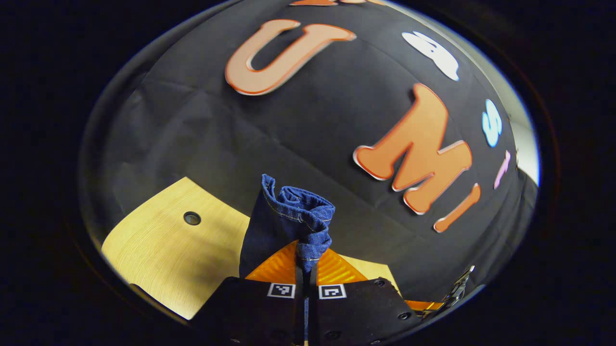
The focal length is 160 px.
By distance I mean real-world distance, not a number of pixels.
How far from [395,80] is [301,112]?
0.250m

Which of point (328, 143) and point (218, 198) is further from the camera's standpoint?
point (218, 198)

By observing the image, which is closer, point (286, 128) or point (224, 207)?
point (286, 128)

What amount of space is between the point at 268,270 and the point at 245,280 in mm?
23

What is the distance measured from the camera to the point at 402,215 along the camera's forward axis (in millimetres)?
436

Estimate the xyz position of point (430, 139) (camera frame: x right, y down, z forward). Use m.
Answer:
(0.327, -0.109, 0.298)

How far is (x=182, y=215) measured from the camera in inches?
13.48

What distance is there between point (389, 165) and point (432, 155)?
14.5cm

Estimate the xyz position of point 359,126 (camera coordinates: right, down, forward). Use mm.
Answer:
(122, -130, 325)

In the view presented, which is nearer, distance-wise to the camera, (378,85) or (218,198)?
(378,85)

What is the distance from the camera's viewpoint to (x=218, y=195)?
19.02 inches

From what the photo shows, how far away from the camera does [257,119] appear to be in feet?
1.123

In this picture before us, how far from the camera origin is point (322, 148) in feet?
1.188

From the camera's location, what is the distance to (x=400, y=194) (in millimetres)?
393

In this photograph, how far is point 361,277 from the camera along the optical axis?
75 millimetres

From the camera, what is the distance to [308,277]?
0.083 metres

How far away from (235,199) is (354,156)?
0.409 meters
